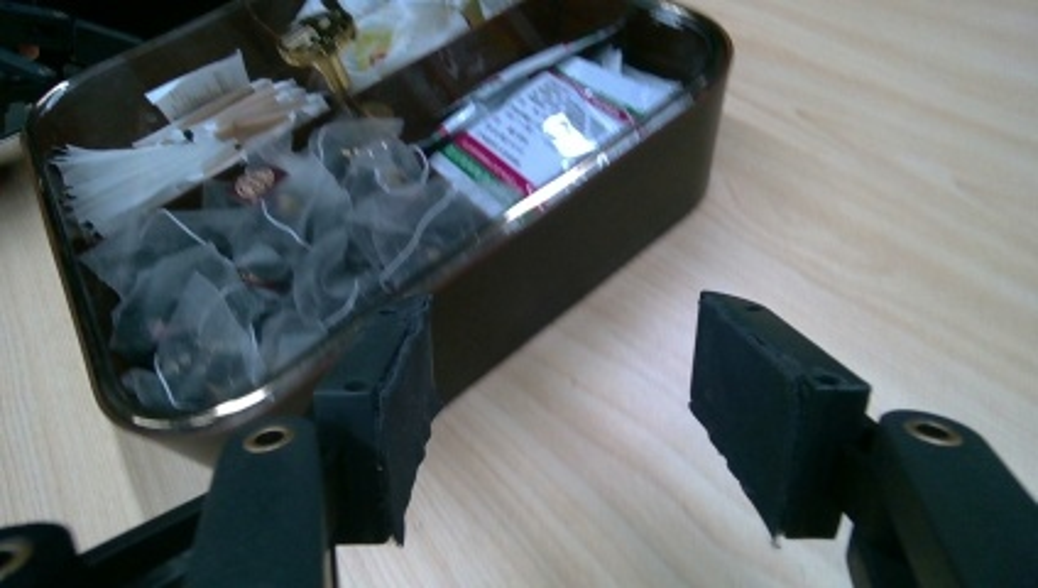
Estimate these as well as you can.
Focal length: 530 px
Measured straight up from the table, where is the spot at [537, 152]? Its height is 51 mm.
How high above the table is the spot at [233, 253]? It's 56 mm up.
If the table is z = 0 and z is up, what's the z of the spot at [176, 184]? Its height is 56 mm.
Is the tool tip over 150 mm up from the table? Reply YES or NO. NO
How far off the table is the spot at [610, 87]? It's 55 mm up.
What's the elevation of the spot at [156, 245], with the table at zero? Its height is 55 mm.
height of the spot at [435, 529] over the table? Its height is 0 mm.
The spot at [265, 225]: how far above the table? It's 59 mm up.
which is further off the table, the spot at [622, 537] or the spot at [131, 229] It's the spot at [131, 229].
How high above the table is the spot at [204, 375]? Its height is 56 mm.
